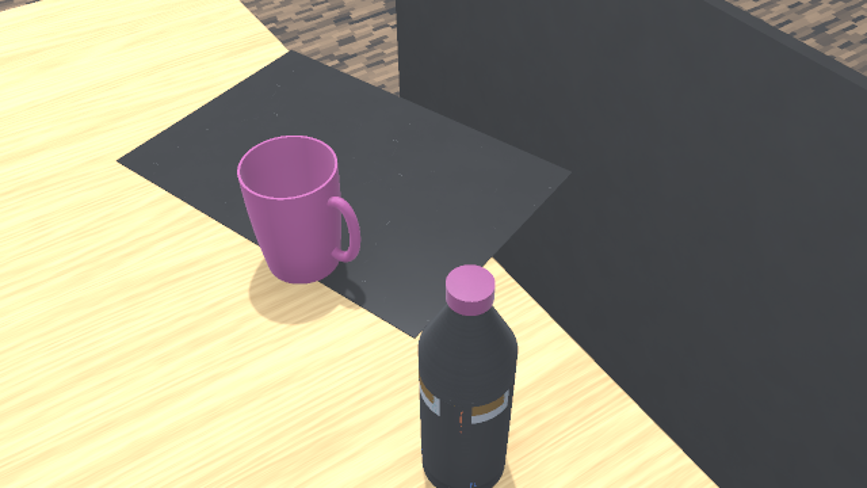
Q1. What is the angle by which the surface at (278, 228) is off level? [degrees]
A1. 87°.

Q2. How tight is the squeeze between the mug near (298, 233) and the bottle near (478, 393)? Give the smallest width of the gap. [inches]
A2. 6.7 inches.

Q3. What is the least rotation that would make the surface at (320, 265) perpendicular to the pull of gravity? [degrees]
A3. 83°.

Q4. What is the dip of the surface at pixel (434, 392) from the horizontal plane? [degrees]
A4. 90°.

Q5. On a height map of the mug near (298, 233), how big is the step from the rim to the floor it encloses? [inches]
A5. 4.4 inches.

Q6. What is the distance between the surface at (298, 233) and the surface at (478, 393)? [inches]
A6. 10.4 inches.

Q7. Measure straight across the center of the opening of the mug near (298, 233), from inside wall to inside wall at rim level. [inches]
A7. 3.3 inches.

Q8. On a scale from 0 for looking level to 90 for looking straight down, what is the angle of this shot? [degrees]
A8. 46°.

